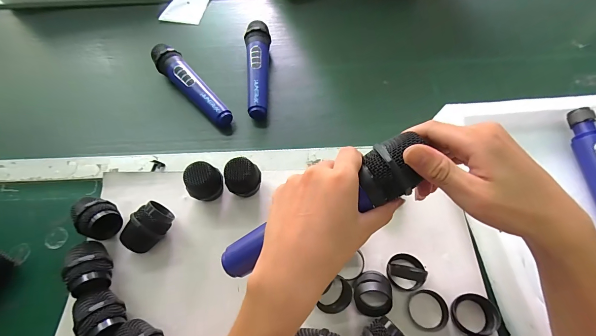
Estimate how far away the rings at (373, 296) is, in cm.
34.0
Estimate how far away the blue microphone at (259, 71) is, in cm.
51.5
